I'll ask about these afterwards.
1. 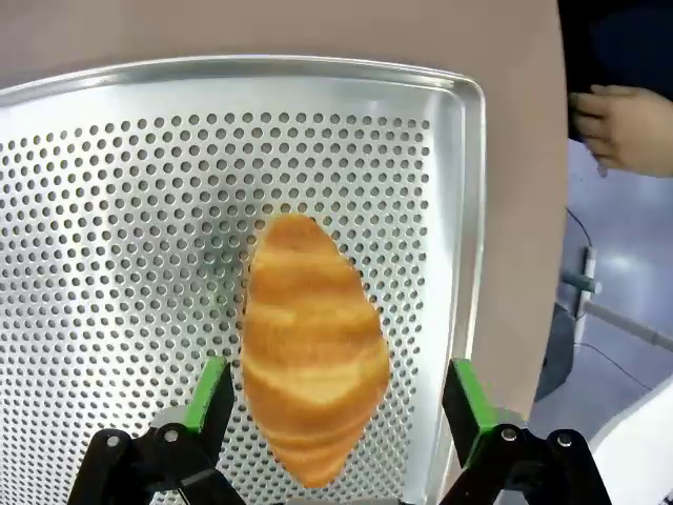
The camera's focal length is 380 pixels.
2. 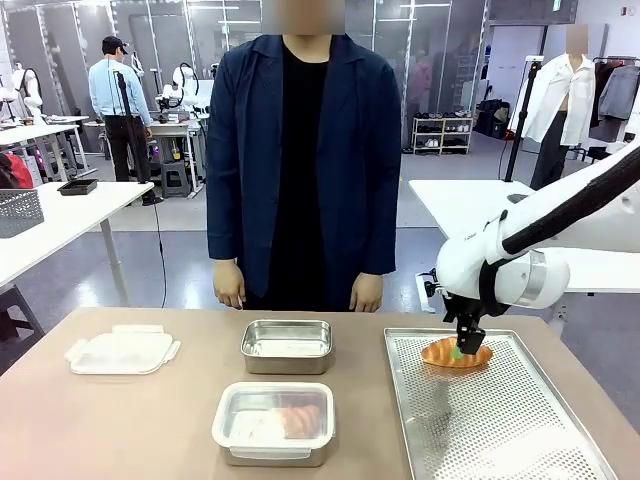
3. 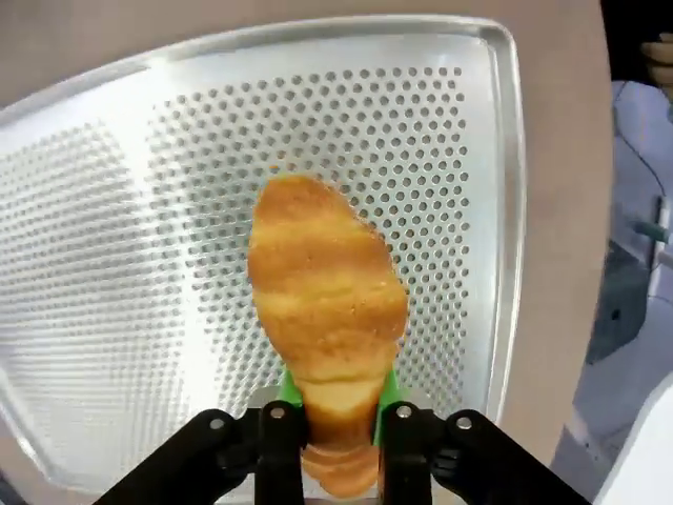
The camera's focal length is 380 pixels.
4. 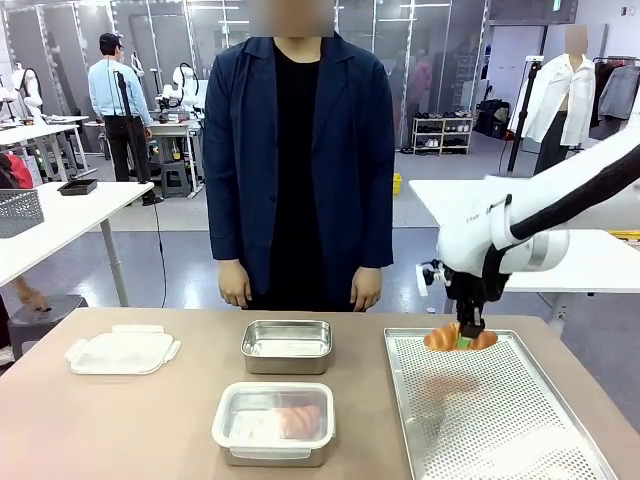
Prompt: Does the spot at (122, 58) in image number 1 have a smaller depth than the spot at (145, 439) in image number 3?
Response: yep

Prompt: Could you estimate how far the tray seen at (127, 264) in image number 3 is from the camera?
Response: 7.6 inches

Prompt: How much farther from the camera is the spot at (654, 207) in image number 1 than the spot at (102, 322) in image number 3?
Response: 53.8 inches

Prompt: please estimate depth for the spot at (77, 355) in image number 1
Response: 6.3 inches

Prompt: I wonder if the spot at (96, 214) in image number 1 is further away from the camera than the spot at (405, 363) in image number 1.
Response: nope

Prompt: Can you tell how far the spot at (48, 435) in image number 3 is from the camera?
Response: 9.3 inches

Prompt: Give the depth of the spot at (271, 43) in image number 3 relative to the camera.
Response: 6.3 inches

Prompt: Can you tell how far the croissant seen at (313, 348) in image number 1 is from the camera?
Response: 5.8 inches

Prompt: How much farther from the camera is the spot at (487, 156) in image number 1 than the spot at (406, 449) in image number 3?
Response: 4.6 inches

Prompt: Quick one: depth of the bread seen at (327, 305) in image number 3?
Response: 4.3 inches

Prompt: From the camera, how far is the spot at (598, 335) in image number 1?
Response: 62.3 inches

